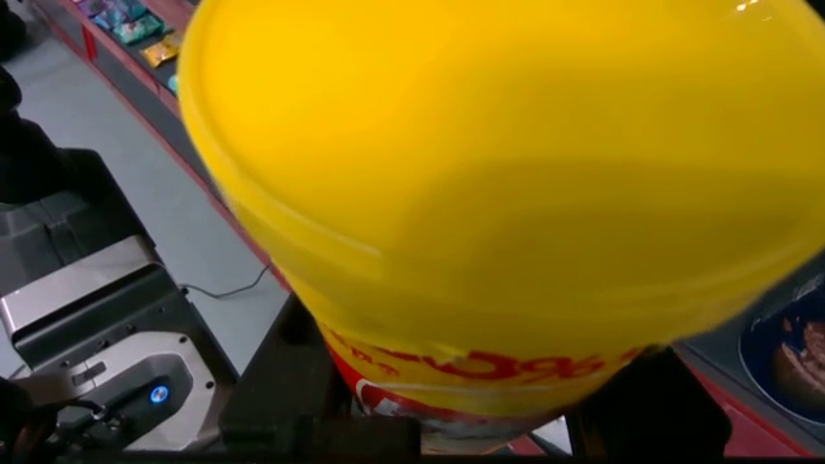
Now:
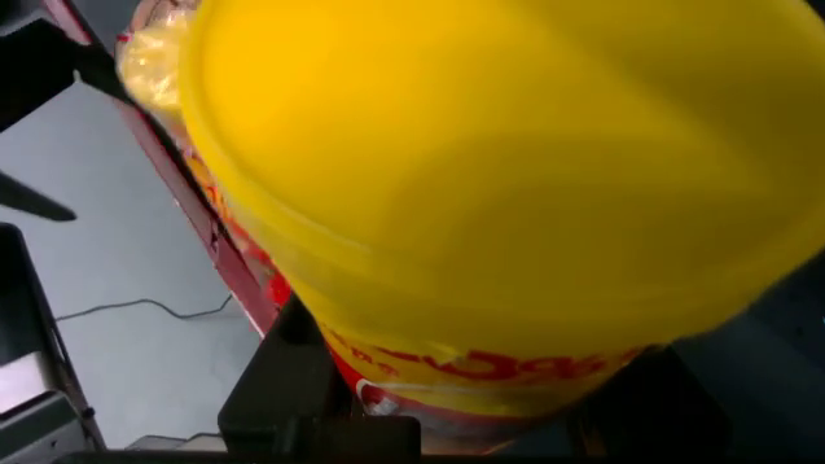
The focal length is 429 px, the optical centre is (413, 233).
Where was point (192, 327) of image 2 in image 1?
[228, 304]
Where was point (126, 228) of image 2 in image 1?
[153, 223]
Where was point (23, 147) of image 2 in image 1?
hidden
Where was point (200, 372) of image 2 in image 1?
[240, 344]
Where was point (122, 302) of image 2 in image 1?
hidden
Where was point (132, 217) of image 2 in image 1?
[158, 212]
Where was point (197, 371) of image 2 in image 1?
[238, 343]
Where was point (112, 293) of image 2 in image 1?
hidden
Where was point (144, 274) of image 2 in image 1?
[175, 261]
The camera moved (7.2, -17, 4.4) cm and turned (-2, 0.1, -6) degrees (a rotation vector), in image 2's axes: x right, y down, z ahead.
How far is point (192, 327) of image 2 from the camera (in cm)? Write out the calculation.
Same point in image 1: (228, 304)
Lens distortion: small
Corrected for the turn = (228, 304) rotated by (2, -0.1, 6) degrees = (222, 269)
Shift in y = 269 - 327 = -58 px
Pixels from centre = 269 - 233 = 36 px
Depth = (focal length * move down - pixels from centre * move ahead) / shift = (429 * (-17) - 36 * 4.4) / (-58) = (-7293 - 158.4) / (-58) = -7451.4 / (-58) = 128.5 cm
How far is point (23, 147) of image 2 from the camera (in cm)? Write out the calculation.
Same point in image 1: hidden, so can't triangulate
Estimated depth: about 161.3 cm
